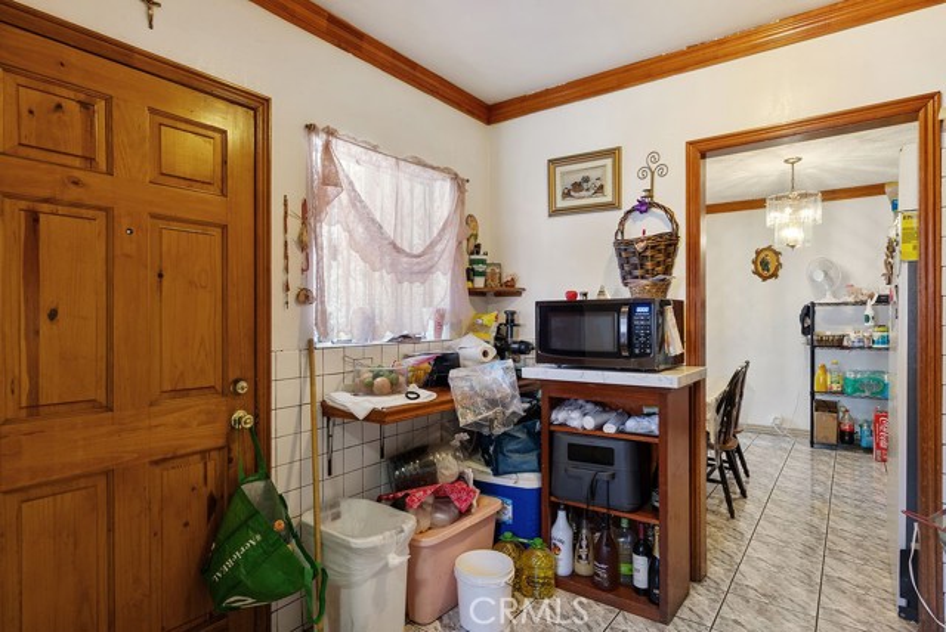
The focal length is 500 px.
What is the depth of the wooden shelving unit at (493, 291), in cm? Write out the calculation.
Edge pixels: (468, 291), (525, 291)
True size ≈ 34.1 cm
Apparent size = 525 - 468 = 57 px
Depth = focal length · true size / apparent size = 500 · 34.1 / 57 = 299.1 cm
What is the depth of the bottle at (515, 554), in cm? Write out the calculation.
Edge pixels: (494, 543), (520, 586)
True size ≈ 23.2 cm
Apparent size = √((520 - 494)² + (586 - 543)²) = 50 px
Depth = focal length · true size / apparent size = 500 · 23.2 / 50 = 232.0 cm
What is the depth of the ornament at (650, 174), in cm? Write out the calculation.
Edge pixels: (664, 162), (643, 196)
True size ≈ 19.4 cm
Apparent size = √((664 - 643)² + (196 - 162)²) = 40 px
Depth = focal length · true size / apparent size = 500 · 19.4 / 40 = 242.5 cm
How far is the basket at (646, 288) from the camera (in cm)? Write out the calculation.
Edge pixels: (626, 287), (670, 287)
True size ≈ 20.4 cm
Apparent size = 670 - 626 = 44 px
Depth = focal length · true size / apparent size = 500 · 20.4 / 44 = 231.8 cm
